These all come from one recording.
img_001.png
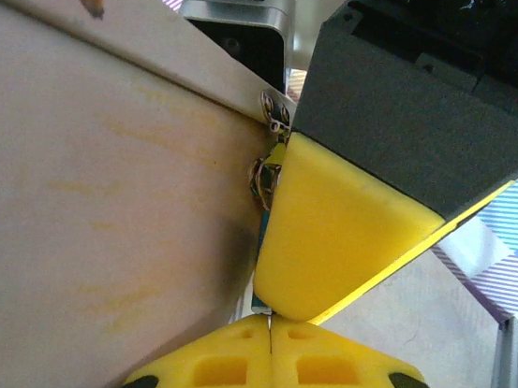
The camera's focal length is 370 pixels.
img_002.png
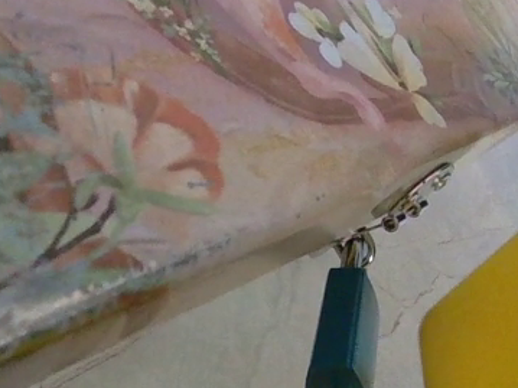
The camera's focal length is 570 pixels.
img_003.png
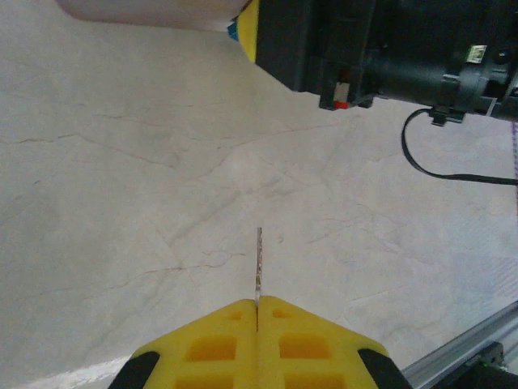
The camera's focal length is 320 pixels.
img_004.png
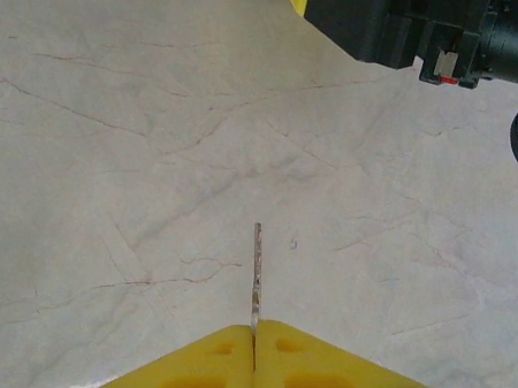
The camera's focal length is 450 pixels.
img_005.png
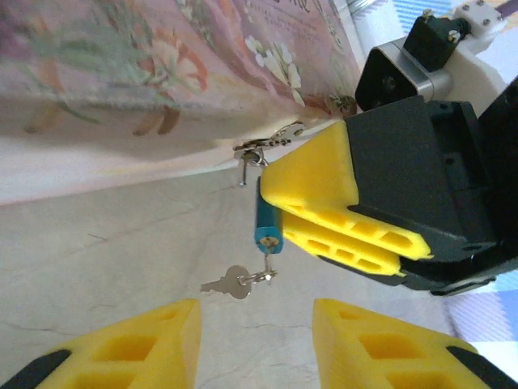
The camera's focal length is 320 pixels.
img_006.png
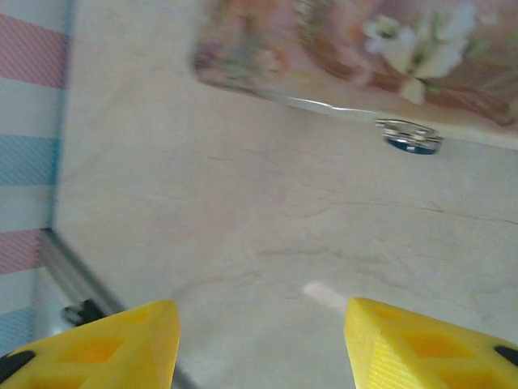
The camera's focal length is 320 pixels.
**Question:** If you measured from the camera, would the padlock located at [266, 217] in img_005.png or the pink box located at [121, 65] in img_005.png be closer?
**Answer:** pink box

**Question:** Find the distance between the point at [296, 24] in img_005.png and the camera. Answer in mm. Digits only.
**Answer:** 163

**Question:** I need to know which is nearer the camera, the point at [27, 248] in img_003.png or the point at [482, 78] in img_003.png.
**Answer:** point at [482, 78] in img_003.png

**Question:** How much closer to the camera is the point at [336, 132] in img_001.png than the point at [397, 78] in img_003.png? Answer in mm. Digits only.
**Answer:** 79

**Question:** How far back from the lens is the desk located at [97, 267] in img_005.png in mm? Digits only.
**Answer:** 136

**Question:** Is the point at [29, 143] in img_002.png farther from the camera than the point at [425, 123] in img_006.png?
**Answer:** No.

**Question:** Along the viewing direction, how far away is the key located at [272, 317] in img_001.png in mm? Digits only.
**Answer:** 87

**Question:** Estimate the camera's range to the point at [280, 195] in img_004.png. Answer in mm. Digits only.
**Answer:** 252

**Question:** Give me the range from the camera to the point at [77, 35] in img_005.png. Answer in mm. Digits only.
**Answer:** 65

